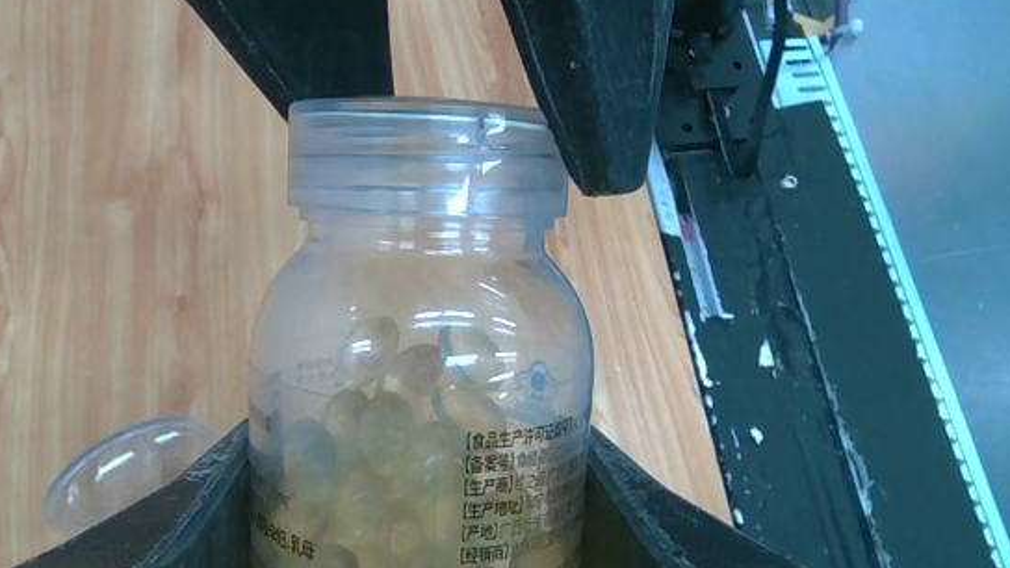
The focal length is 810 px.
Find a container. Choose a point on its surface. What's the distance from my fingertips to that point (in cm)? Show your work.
Where the fingertips would meet: pixel (418, 436), depth ≈ 14.9 cm
Container: pixel (420, 398), depth ≈ 9.6 cm
Ahead = object depth − fingertip depth = 9.6 − 14.9 = -5.3 cm
Right of the fingertips ≈ 0.1 cm
Down from the fingertips ≈ -1.1 cm
Total distance = √(ahead² + right² + down²) = √((-5.3)² + 0.1² + (-1.1)²) = 5.4 cm
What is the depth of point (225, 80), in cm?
47.5
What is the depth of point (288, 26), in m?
0.115
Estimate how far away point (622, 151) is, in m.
0.104
